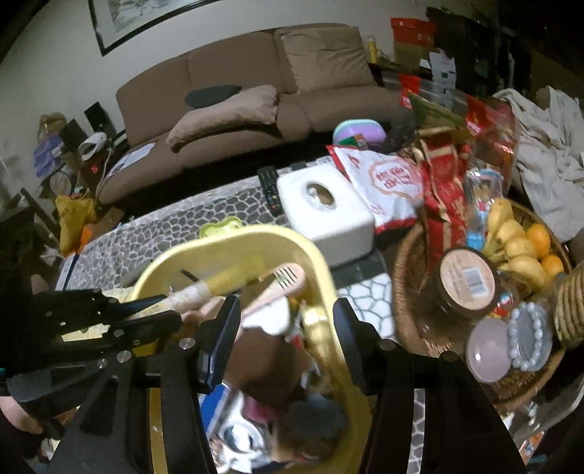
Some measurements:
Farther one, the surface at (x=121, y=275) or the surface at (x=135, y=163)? The surface at (x=135, y=163).
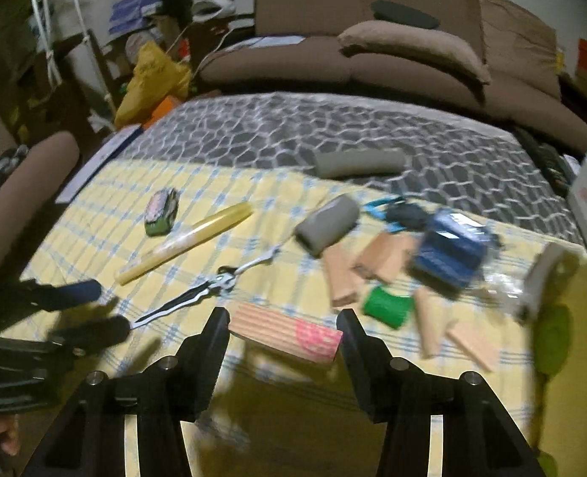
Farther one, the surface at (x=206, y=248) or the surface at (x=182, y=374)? The surface at (x=206, y=248).
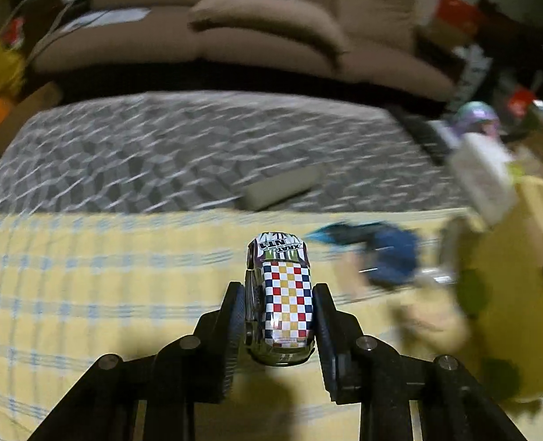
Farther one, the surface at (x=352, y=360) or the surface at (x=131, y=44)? The surface at (x=131, y=44).
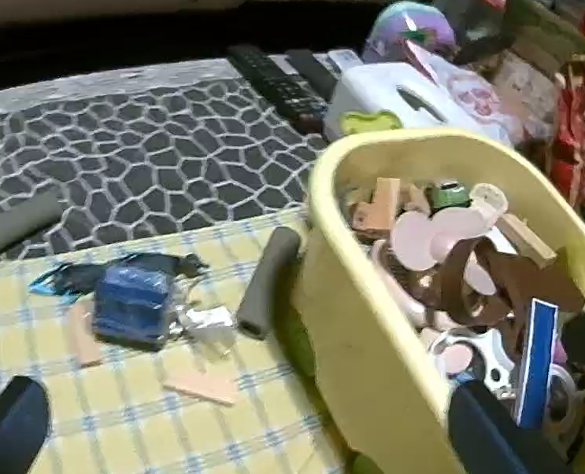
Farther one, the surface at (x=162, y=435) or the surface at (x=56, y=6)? The surface at (x=56, y=6).
